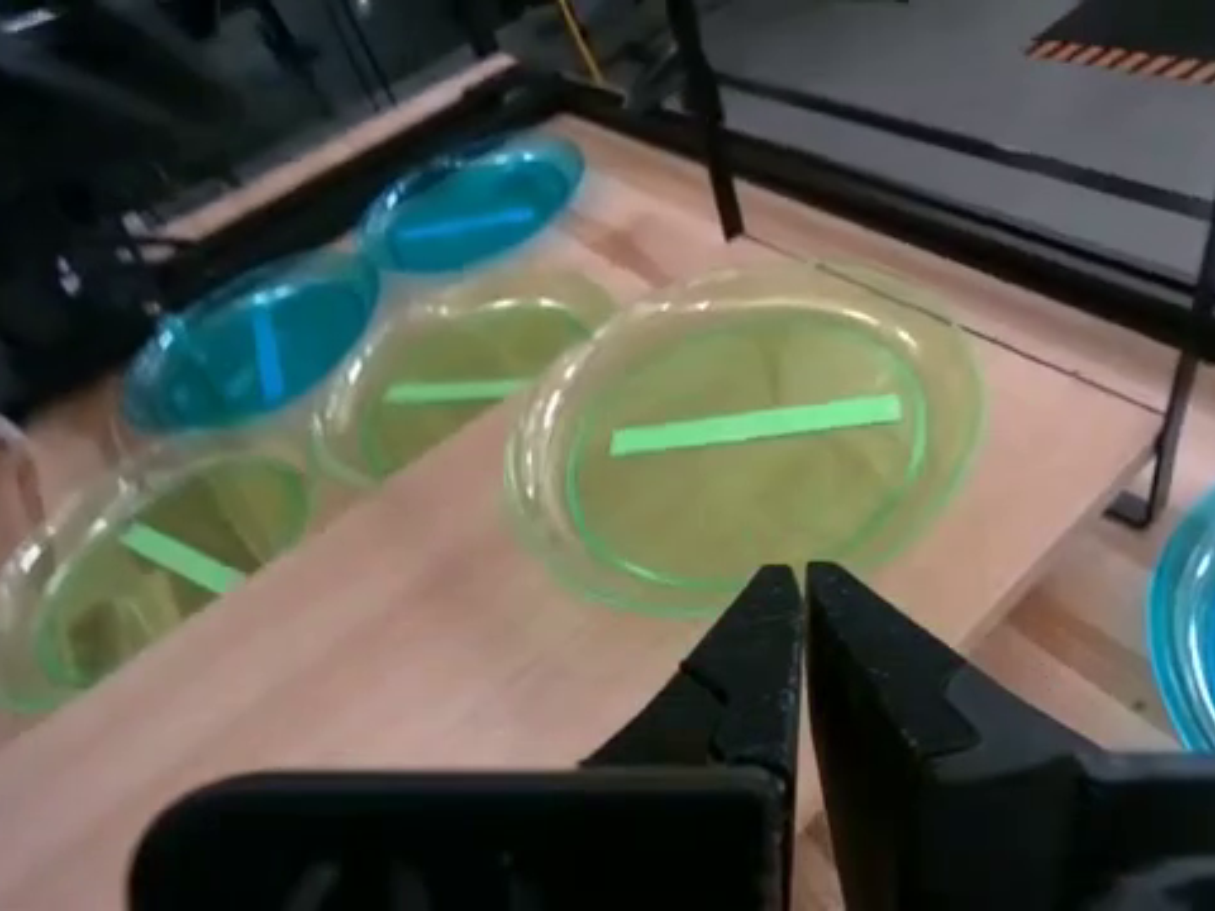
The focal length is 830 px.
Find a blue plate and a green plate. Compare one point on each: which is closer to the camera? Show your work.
Blue plate: at (479, 201), depth ~ 55.4 cm
Green plate: at (747, 433), depth ~ 28.1 cm
Comparison: 28.1 < 55.4
Closer: green plate
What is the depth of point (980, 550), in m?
0.228
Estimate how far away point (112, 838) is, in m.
0.230
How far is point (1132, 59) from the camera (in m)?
2.205
